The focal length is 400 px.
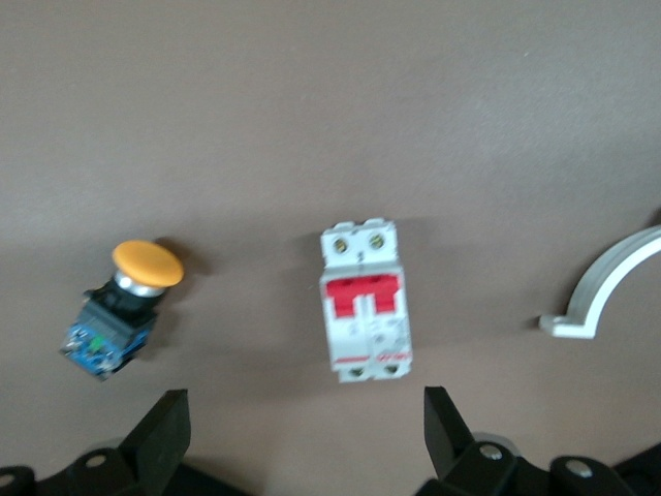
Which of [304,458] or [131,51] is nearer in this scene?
[131,51]

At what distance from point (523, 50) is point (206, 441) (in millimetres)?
309

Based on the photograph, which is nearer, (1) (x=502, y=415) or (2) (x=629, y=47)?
(2) (x=629, y=47)

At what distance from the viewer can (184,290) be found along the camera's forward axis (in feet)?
0.834

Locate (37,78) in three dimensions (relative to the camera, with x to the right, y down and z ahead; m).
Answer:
(-0.181, -0.105, 0.243)

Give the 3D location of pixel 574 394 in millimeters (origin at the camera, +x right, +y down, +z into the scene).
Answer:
(147, 88, 241)

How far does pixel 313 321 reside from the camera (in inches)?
9.81

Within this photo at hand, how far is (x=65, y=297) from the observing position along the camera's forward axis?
26.2 cm

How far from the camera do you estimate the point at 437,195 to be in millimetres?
232

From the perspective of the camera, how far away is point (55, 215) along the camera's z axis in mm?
255

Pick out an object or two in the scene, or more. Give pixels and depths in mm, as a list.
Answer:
- small white curved clip [609,285]: 209 mm
- orange-capped switch [123,306]: 228 mm
- circuit breaker [364,302]: 175 mm

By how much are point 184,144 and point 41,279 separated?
13.4cm

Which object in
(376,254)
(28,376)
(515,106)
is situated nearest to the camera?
(376,254)

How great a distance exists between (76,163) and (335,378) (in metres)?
0.211

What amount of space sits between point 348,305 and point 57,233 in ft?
0.672

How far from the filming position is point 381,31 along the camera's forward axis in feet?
0.726

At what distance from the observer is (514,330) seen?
0.238m

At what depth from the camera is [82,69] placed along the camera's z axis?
9.43 inches
